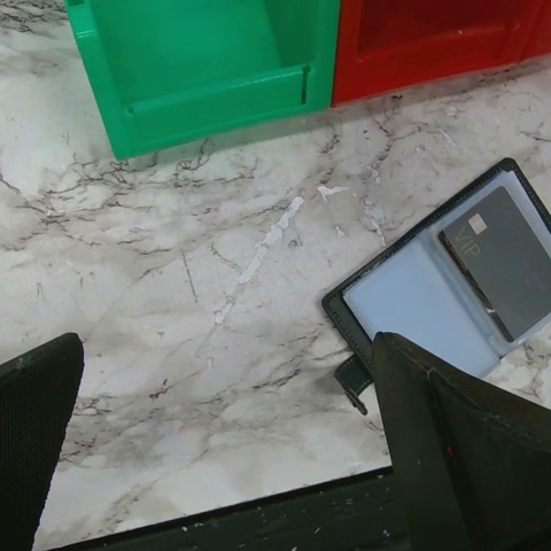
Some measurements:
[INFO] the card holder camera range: 31 cm.
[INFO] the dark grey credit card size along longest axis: 8 cm.
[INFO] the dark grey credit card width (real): 5 cm.
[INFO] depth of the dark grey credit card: 31 cm.
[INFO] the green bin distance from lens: 29 cm.
